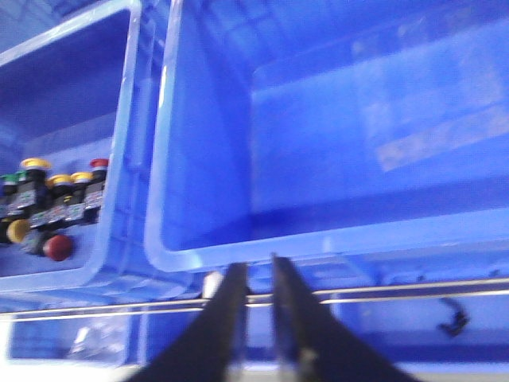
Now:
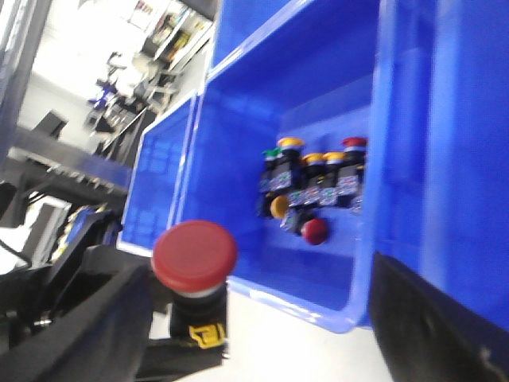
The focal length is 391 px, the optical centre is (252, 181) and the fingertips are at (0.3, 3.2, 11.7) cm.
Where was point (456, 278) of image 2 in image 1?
[169, 217]
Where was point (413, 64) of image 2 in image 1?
[147, 88]
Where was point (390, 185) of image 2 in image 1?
[128, 172]
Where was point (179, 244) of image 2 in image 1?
out of view
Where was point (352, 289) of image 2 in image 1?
[95, 247]
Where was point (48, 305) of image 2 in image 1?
out of view
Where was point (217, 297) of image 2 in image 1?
out of view
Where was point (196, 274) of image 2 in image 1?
out of view
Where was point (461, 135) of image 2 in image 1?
[176, 130]
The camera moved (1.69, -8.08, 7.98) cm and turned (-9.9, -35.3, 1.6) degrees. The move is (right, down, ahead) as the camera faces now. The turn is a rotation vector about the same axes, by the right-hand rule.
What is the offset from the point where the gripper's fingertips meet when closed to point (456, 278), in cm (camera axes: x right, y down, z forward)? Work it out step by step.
Same point in image 1: (169, 217)
Lens distortion: small
Corrected for the turn = (169, 217) rotated by (9.9, 35.3, -1.6) degrees = (421, 146)
Disparity in y = 146 - 278 = -132 px
Pixels from centre = 146 - 181 = -35 px
Depth = (focal length * move down - pixels from centre * move ahead) / disparity = (391 * (-8.08) - (-35) * 7.98) / (-132) = (-3159.28 - (-279.3)) / (-132) = -2879.98 / (-132) = 21.8 cm
Right of the camera = (x - centre x) * depth / focal length = (456 - 252) * 21.8 / 391 = 11.4 cm
Down from the camera = (y - centre y) * depth / focal length = (278 - 181) * 21.8 / 391 = 5.4 cm
Offset = (right, down, depth) - fingertips = (11.4, 5.4, 21.8) - (0.3, 3.2, 11.7) = (11.1, 2.2, 10.1) cm
Between the fingers? no
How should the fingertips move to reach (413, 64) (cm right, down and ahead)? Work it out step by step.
Same point in image 1: (147, 88)
Lens distortion: small
Corrected for the turn = (147, 88) rotated by (9.9, 35.3, -1.6) degrees = (394, 7)
Disparity in y = 7 - 64 = -57 px
Pixels from centre = 7 - 181 = -174 px
Depth = (focal length * move down - pixels from centre * move ahead) / disparity = (391 * (-8.08) - (-174) * 7.98) / (-57) = (-3159.28 - (-1388.52)) / (-57) = -1770.76 / (-57) = 31.1 cm
Right of the camera = (x - centre x) * depth / focal length = (413 - 252) * 31.1 / 391 = 12.8 cm
Down from the camera = (y - centre y) * depth / focal length = (64 - 181) * 31.1 / 391 = -9.3 cm
Offset = (right, down, depth) - fingertips = (12.8, -9.3, 31.1) - (0.3, 3.2, 11.7) = (12.5, -12.5, 19.4) cm
Between the fingers? no
